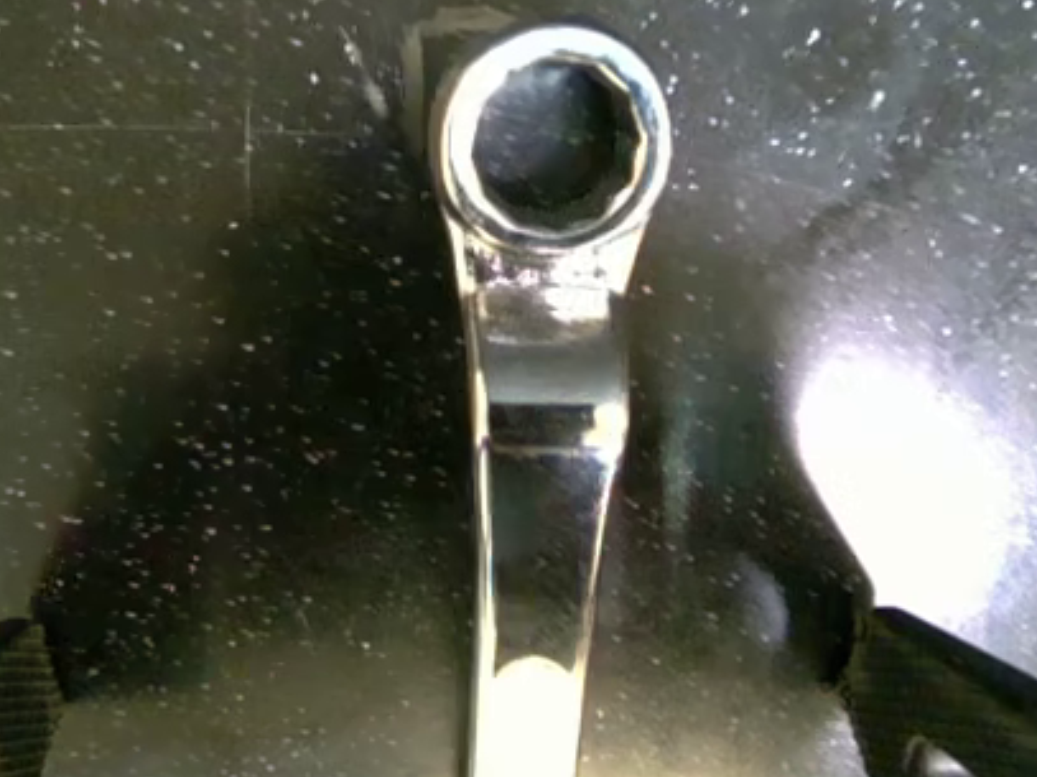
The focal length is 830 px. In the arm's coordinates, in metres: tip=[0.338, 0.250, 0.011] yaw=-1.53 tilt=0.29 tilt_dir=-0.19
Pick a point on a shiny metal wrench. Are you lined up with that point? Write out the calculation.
Shiny metal wrench: pixel (541, 271)
Going straight down, the gripper lands at: (432, 657)
Error right in the image ≈ 0.012 m
Error up in the image ≈ 0.047 m
Image right, in the arm's axes = (cos(yaw), sin(yaw)) = (cos(-1.53), sin(-1.53)) = (0.041, -0.999)
Image up, in the arm's axes = (-sin(yaw), cos(yaw)) = (0.999, 0.041)
Move = error right · image right + error up · image up = 0.012 · (0.041, -0.999) + 0.047 · (0.999, 0.041) = (0.047, -0.010) m
Goal = tip + move = (0.338, 0.250) + (0.047, -0.010) = (0.385, 0.240) m
Distance to move = √(0.047² + (-0.010)²) = 0.048 m
Lined up (within 0.02 m)? 0.048 ≥ 0.02, so no
